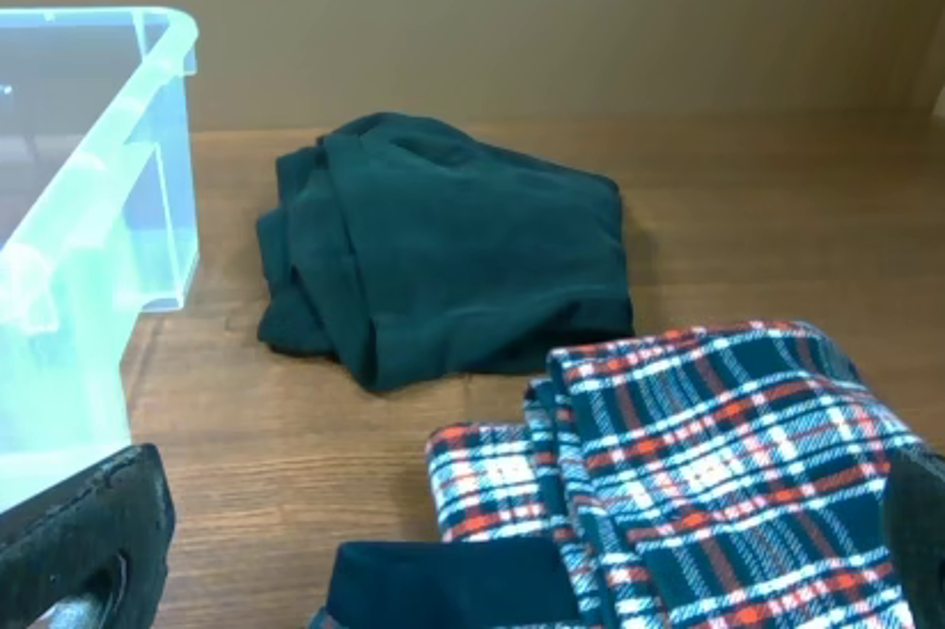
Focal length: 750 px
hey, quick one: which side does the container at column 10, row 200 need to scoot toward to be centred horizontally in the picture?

Right.

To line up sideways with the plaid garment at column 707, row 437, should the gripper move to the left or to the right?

Right.

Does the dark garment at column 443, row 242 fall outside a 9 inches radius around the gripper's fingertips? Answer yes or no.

Yes.

